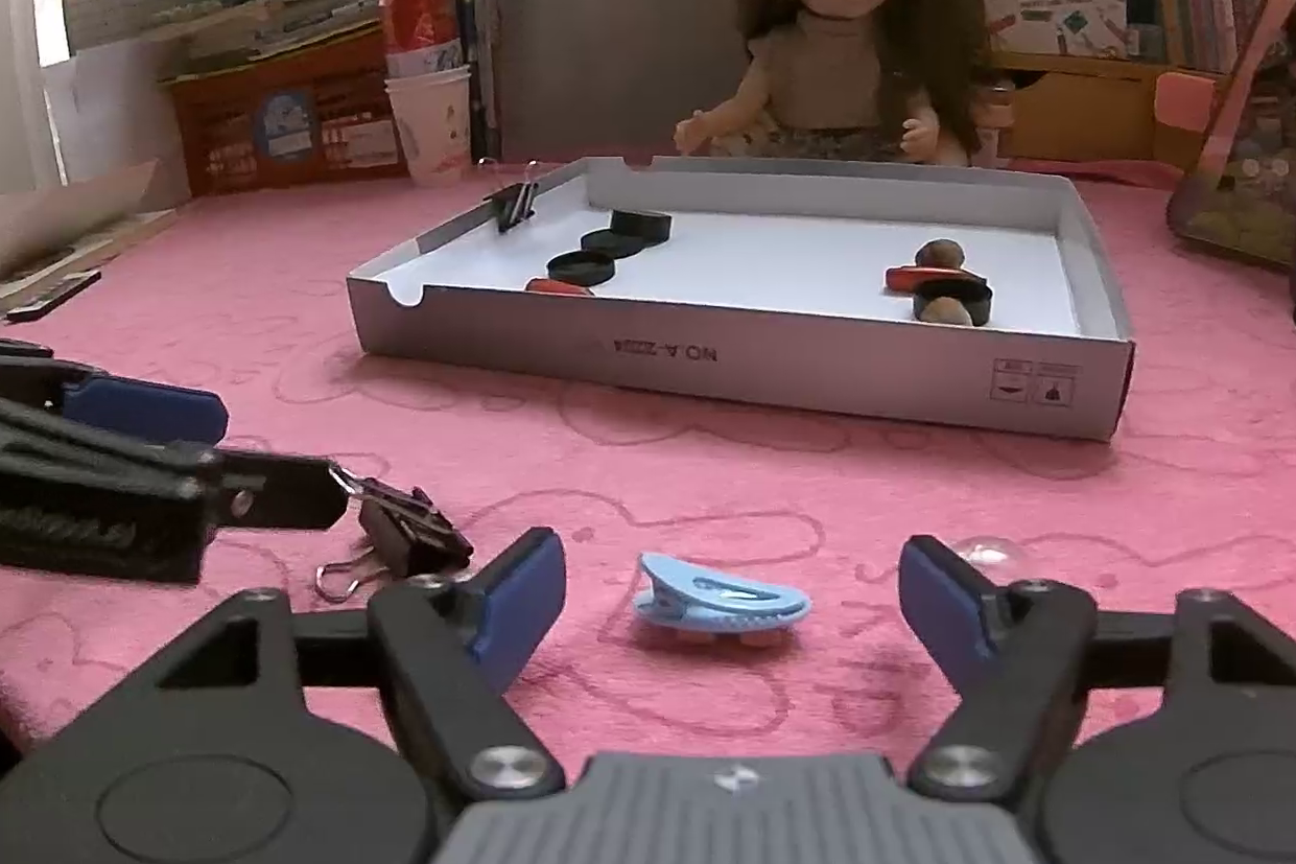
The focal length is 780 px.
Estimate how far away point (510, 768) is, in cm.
5.6
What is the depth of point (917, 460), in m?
0.232
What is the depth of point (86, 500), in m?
0.101
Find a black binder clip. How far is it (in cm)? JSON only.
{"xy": [404, 534], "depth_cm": 17.4}
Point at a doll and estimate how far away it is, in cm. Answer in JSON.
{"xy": [848, 34], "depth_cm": 50.2}
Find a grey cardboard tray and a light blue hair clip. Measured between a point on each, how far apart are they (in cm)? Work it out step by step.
Grey cardboard tray: at (748, 374), depth ≈ 25.8 cm
Light blue hair clip: at (720, 611), depth ≈ 16.4 cm
Difference in the image plane ≈ 5.0 cm
Depth difference = 25.8 - 16.4 = 9.4 cm
Distance = √(difference in the image plane² + depth difference²) = √(5.0² + 9.4²) = 10.6 cm
